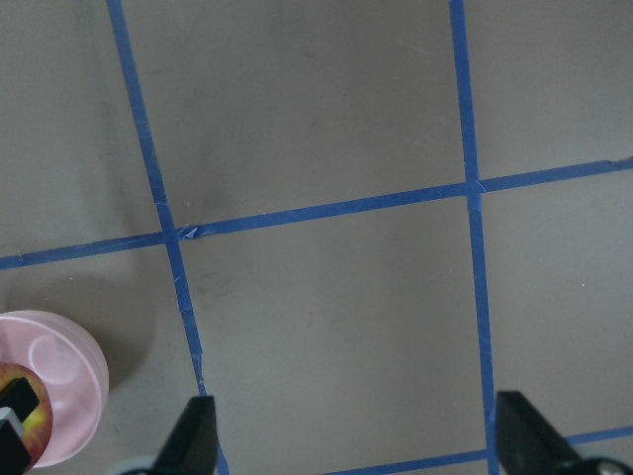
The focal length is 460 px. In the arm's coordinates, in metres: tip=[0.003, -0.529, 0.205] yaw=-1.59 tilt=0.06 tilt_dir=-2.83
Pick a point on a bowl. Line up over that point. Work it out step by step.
Bowl: pixel (58, 381)
Going straight down, the gripper lands at: (330, 272)
Error right in the picture: about -0.225 m
Error up in the picture: about -0.087 m
Picture right, in the arm's axes = (cos(yaw), sin(yaw)) = (cos(-1.59), sin(-1.59)) = (-0.019, -1.000)
Picture up, in the arm's axes = (-sin(yaw), cos(yaw)) = (1.000, -0.019)
Move = error right * picture right + error up * picture up = -0.225 * (-0.019, -1.000) + (-0.087) * (1.000, -0.019) = (-0.083, 0.227) m
Target = tip + move = (0.003, -0.529) + (-0.083, 0.227) = (-0.080, -0.302) m
Distance to move = sqrt((-0.083)^2 + 0.227^2) = 0.242 m
Lined up before moving (within 0.02 m)? 0.242 >= 0.02, so no
